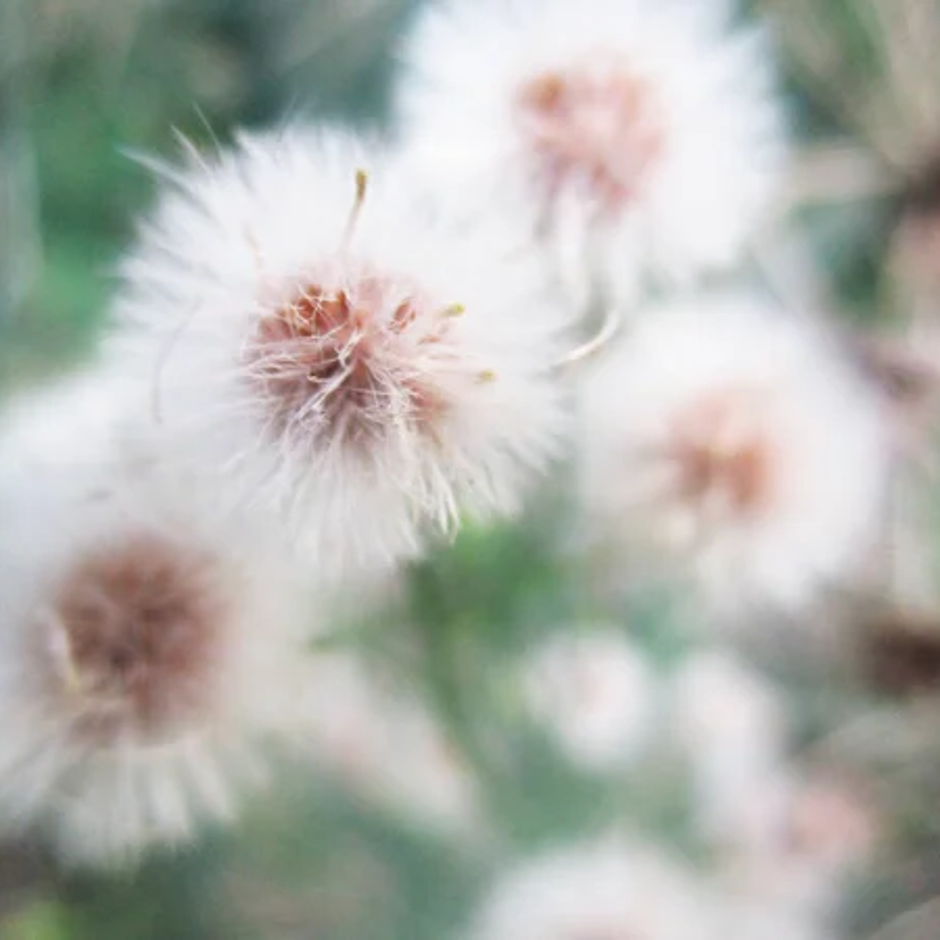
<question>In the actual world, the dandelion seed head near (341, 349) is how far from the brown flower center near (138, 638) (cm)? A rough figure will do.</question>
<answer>2 cm</answer>
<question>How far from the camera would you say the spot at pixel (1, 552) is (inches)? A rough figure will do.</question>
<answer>3 in</answer>
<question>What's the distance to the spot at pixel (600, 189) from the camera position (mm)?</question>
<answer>81 mm</answer>
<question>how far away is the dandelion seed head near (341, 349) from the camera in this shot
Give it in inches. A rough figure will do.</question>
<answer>3 in</answer>
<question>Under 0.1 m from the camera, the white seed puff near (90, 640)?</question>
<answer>yep</answer>
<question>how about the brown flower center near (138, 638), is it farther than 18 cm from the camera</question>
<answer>nope</answer>
